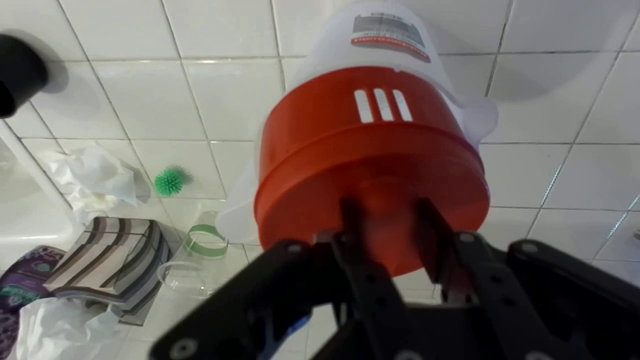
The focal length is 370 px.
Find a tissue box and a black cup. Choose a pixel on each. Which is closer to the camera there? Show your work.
Tissue box: pixel (105, 270), depth ≈ 54.2 cm
Black cup: pixel (23, 69), depth ≈ 40.6 cm
Depths: 40.6 < 54.2
Closer: black cup
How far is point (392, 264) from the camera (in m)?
0.170
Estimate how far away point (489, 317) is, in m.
0.084
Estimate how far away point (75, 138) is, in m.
0.509
